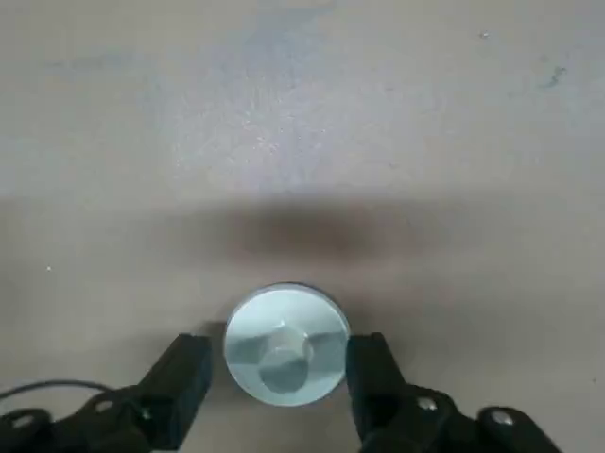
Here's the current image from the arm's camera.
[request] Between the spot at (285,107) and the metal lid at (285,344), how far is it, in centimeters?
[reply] They're about 10.8 cm apart.
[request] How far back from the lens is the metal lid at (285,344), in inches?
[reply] 6.6 in, roughly.
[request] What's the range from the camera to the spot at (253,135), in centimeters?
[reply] 16.7 cm or so.
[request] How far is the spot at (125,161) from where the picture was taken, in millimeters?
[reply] Roughly 169 mm from the viewpoint.
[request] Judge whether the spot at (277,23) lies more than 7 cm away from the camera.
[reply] yes
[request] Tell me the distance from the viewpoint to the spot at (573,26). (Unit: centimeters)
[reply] Approximately 15.9 cm.
